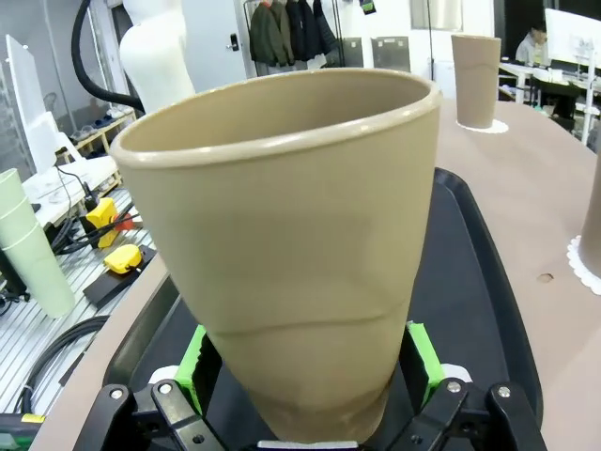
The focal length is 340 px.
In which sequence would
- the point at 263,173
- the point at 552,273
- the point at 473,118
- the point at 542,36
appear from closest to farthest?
1. the point at 263,173
2. the point at 552,273
3. the point at 473,118
4. the point at 542,36

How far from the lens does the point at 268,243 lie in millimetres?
60

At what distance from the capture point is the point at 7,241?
36.7 centimetres

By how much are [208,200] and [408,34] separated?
400.8 centimetres

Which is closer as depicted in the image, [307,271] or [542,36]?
[307,271]

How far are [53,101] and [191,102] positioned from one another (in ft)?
10.96

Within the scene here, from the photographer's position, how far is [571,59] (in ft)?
5.88

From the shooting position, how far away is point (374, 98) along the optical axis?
0.10 m

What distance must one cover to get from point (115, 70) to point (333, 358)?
520.2cm

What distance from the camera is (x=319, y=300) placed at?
7.1cm

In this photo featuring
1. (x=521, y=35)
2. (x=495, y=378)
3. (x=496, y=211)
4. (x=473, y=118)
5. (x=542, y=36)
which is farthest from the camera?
(x=521, y=35)

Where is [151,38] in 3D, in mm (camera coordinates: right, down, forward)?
(-257, -336, 474)

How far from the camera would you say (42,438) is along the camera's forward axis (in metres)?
0.15

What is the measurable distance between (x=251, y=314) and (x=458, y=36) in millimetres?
555

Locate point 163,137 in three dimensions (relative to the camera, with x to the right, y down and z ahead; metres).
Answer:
(-0.043, -0.030, 0.097)

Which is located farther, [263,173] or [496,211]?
[496,211]

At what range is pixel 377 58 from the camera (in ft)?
11.19

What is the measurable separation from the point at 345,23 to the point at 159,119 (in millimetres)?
3945

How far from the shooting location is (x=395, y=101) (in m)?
0.09

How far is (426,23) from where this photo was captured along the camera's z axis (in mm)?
3066

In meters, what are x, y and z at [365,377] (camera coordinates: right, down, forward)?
(0.020, 0.044, 0.097)

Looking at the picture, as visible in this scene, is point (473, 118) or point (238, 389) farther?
point (473, 118)

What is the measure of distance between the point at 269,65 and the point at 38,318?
3567 millimetres
